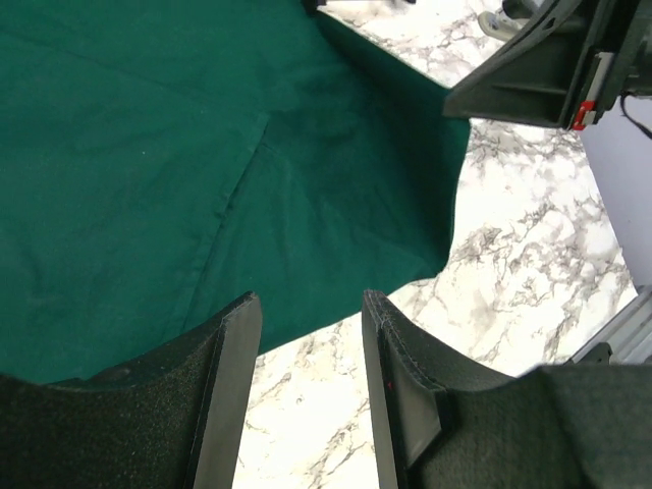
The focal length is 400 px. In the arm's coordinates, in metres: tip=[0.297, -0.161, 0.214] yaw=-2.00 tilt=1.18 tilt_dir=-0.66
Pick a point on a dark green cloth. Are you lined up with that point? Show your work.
Dark green cloth: at (200, 155)
Going straight down, the gripper lands at: (197, 327)
Error right in the picture ≈ -0.019 m
Error up in the picture ≈ 0.120 m
Picture right, in the arm's axes = (cos(yaw), sin(yaw)) = (cos(-2.00), sin(-2.00)) = (-0.416, -0.909)
Picture up, in the arm's axes = (-sin(yaw), cos(yaw)) = (0.909, -0.416)
Move = error right × picture right + error up × picture up = -0.019 × (-0.416, -0.909) + 0.120 × (0.909, -0.416) = (0.117, -0.033) m
Goal = tip + move = (0.297, -0.161) + (0.117, -0.033) = (0.414, -0.194) m
Length of the move = √(0.117² + (-0.033)²) = 0.122 m
Lined up (within 0.02 m)? 0.122 ≥ 0.02, so no
